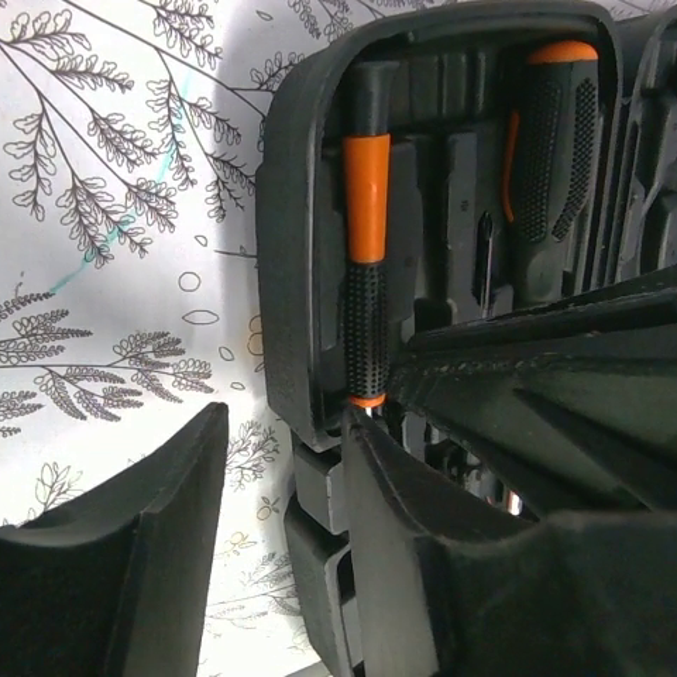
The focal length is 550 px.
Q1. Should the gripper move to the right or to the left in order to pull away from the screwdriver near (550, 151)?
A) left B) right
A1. A

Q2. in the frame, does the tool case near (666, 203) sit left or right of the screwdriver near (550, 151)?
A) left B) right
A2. B

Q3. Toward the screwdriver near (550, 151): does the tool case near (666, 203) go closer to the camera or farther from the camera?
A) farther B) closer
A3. B

